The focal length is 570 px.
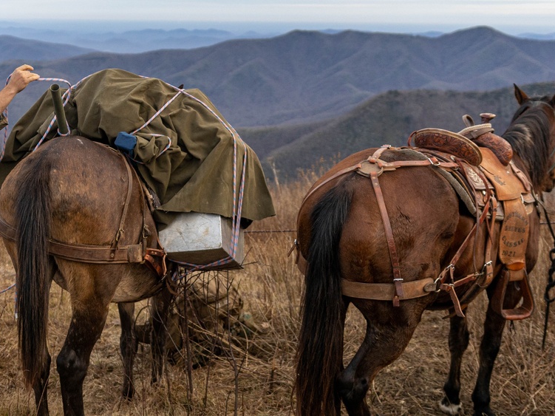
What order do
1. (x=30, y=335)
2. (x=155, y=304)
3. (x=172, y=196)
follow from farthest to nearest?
(x=155, y=304)
(x=172, y=196)
(x=30, y=335)

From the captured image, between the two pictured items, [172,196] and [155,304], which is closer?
[172,196]

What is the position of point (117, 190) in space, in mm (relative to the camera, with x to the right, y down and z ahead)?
(-819, -91, 2903)

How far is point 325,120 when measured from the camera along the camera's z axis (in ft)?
145

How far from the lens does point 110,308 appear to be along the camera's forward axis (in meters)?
5.94

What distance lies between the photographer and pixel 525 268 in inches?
139

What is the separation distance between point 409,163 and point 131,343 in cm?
231

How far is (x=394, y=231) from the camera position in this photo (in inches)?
108

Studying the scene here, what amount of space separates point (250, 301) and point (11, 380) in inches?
90.0

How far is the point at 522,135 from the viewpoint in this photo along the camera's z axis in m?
4.14

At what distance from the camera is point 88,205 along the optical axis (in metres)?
2.77

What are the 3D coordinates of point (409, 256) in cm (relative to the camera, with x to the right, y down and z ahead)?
(63, 23, 279)

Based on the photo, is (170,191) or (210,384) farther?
(210,384)

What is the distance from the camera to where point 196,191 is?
3.21 m

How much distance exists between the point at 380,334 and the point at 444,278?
17.3 inches

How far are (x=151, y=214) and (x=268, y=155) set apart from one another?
32736mm

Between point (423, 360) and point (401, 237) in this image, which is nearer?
point (401, 237)

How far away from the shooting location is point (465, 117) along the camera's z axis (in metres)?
4.14

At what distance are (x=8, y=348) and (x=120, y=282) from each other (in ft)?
7.15

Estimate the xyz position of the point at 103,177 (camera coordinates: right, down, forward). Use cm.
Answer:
(-88, -15, 285)

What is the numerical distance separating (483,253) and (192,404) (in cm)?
209

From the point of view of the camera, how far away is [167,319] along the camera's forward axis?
164 inches

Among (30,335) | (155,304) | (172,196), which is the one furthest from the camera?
(155,304)
